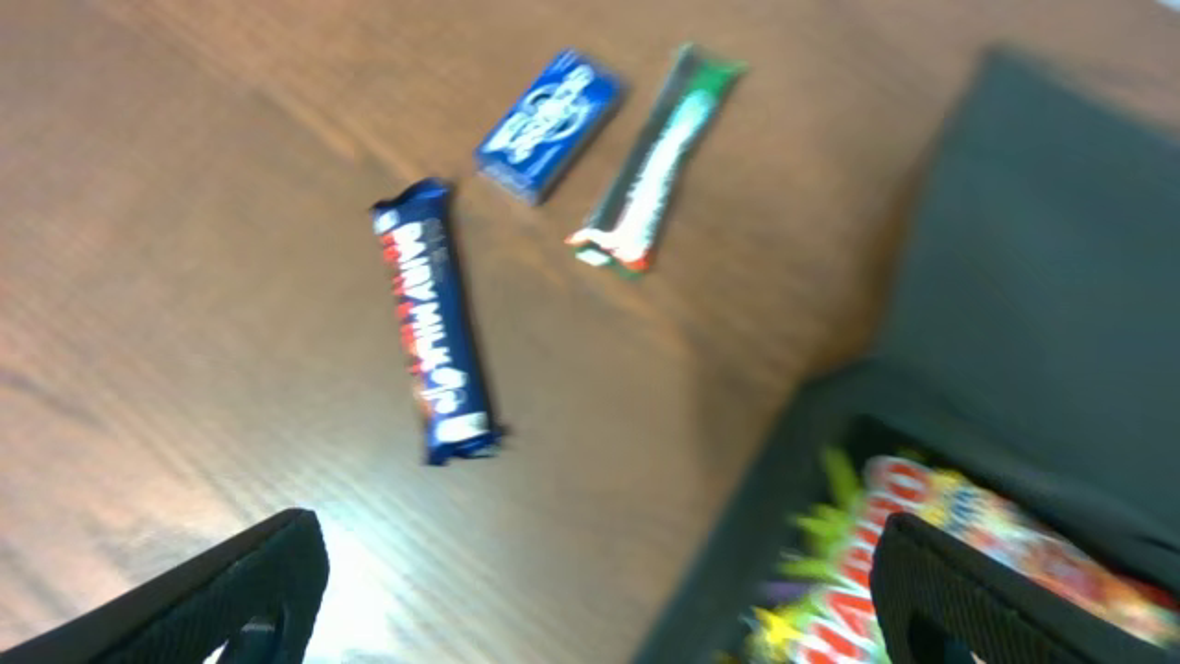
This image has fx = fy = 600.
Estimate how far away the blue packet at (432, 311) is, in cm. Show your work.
True size ≈ 13.6 cm
Endpoints: (407, 188), (462, 456)
Size in pixels = √((462 - 407)² + (456 - 188)²) = 274 px
Depth = focal length × true size / size in pixels = 600 × 13.6 / 274 = 29.8 cm
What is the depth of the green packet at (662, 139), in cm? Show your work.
True size ≈ 12.7 cm
Endpoints: (603, 264), (704, 52)
Size in pixels = √((704 - 603)² + (264 - 52)²) = 235 px
Depth = focal length × true size / size in pixels = 600 × 12.7 / 235 = 32.4 cm
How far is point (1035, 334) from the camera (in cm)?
25.1
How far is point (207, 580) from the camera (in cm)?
6.9
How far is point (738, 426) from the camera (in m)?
0.295
